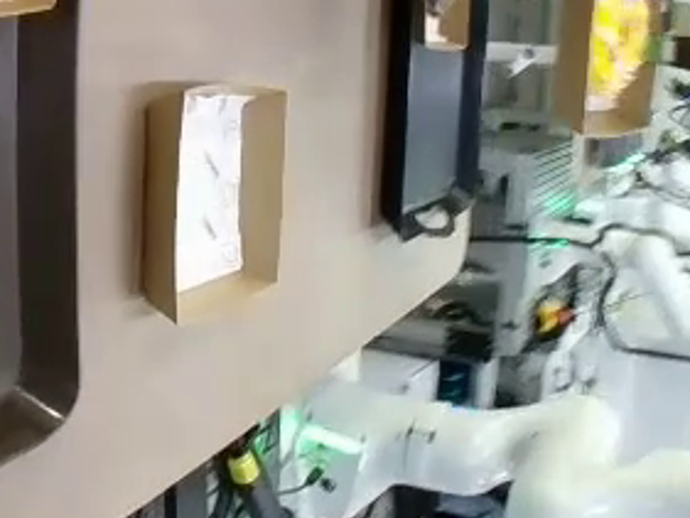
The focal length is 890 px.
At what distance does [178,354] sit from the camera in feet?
1.911

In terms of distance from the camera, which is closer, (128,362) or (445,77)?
(128,362)

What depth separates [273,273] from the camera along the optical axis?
2.082ft

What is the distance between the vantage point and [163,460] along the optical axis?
58.3 centimetres

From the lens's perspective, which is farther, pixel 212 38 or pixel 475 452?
pixel 475 452

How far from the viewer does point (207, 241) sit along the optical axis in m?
0.598

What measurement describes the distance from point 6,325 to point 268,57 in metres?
0.304

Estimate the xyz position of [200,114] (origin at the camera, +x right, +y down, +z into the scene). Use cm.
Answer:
(-9.4, -9.4, 56.8)

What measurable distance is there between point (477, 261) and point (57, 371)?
89.80 inches

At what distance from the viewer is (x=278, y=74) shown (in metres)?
0.660

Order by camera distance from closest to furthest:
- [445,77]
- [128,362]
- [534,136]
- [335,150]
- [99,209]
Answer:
1. [99,209]
2. [128,362]
3. [335,150]
4. [445,77]
5. [534,136]

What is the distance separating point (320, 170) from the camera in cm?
74.9

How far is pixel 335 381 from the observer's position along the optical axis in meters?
1.175

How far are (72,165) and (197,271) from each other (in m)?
0.188

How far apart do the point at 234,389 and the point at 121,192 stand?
211 millimetres

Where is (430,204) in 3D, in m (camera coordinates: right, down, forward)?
(0.100, -0.063, 1.029)

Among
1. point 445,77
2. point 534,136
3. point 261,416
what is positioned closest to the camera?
point 261,416

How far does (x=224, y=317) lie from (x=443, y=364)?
7.362 ft

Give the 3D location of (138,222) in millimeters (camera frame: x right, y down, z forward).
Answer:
(-123, -22, 523)

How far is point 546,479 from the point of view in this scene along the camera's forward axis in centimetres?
100.4

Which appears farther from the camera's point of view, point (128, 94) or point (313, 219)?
point (313, 219)

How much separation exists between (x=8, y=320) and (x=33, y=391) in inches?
1.61

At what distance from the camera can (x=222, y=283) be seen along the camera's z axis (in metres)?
0.612
